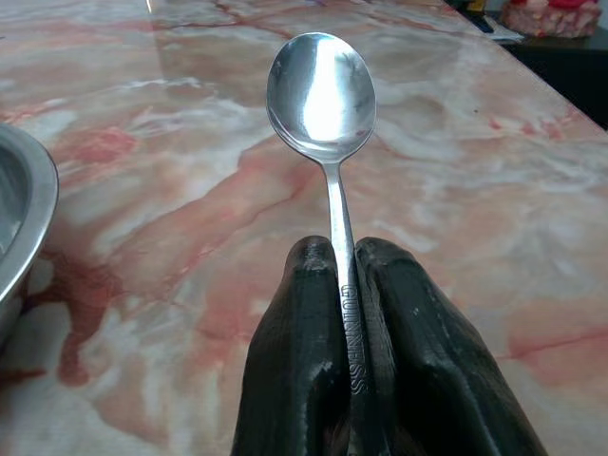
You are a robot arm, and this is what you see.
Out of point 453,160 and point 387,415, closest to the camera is point 387,415.
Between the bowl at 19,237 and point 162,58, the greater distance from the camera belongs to point 162,58.
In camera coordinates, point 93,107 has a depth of 26.7 cm.
